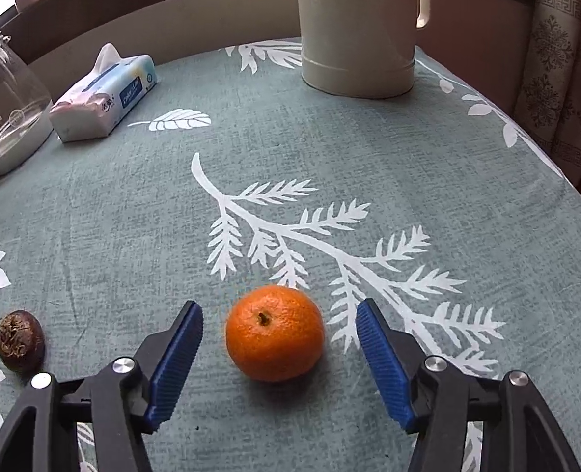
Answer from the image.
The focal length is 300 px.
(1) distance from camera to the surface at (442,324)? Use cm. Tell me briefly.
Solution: The surface at (442,324) lies at roughly 12.7cm from the camera.
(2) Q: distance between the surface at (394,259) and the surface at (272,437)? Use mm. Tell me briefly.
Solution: Between the surface at (394,259) and the surface at (272,437), the distance is 105mm.
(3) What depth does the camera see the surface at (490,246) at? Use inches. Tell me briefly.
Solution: From the lens, the surface at (490,246) is about 5.8in away.
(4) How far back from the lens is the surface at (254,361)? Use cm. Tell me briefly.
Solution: The surface at (254,361) is at a depth of 10.4cm.
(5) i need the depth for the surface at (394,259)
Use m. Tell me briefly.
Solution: The distance between the lens and the surface at (394,259) is 0.153m.
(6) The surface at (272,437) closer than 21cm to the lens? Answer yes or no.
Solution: Yes
